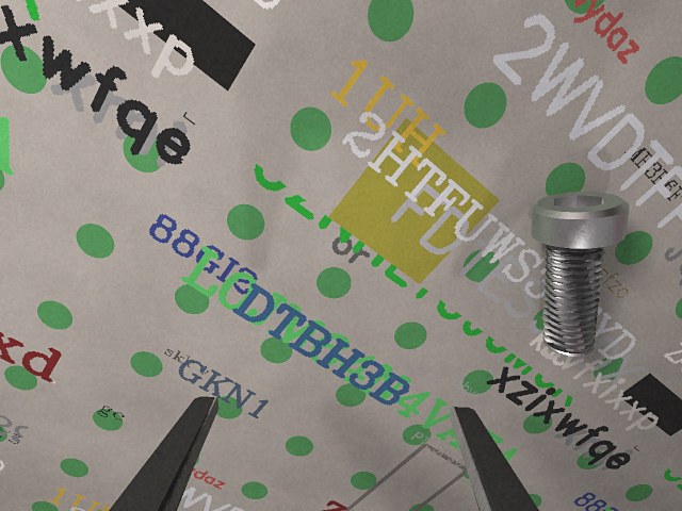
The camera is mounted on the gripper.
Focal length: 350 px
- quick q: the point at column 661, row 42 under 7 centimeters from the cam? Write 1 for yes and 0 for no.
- 0
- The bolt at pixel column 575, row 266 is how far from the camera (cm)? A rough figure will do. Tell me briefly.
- Roughly 13 centimeters from the viewpoint.
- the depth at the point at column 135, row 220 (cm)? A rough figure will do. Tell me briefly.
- 15 centimeters or so.
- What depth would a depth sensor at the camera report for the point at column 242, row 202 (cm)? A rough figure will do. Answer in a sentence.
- It's about 15 centimeters away.
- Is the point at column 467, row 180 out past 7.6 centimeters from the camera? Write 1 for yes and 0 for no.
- 1
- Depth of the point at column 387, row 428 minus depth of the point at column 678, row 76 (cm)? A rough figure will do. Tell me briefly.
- 7 centimeters more distance.
